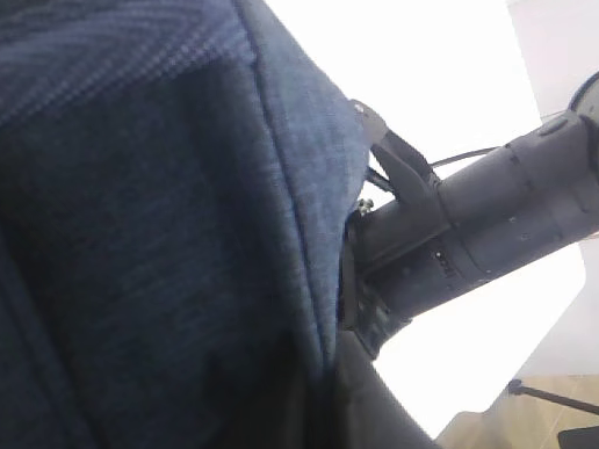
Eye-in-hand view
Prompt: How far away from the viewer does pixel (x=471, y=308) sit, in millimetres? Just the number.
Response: 547

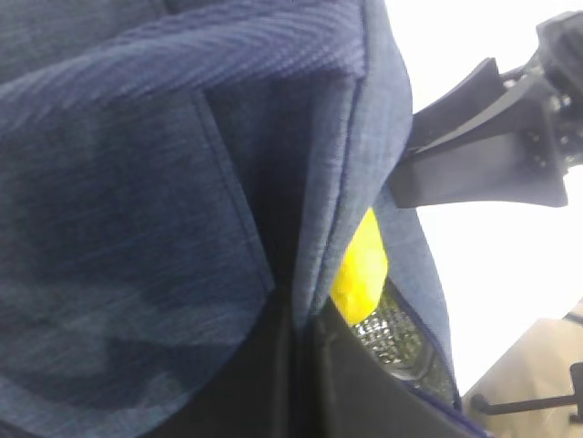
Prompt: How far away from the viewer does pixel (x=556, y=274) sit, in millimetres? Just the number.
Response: 481

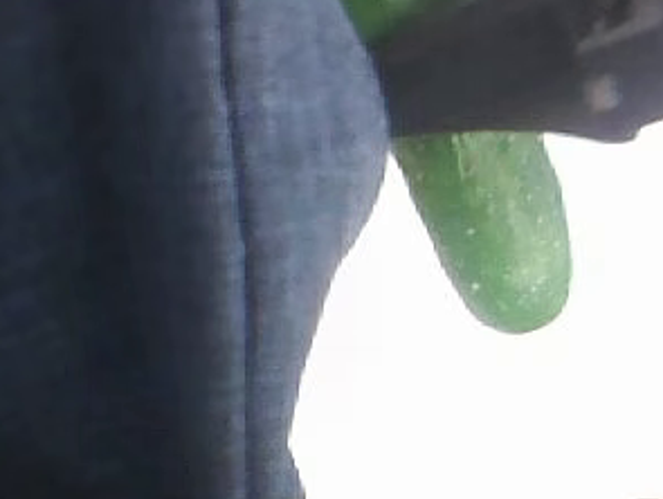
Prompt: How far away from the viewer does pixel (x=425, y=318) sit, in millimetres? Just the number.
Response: 418

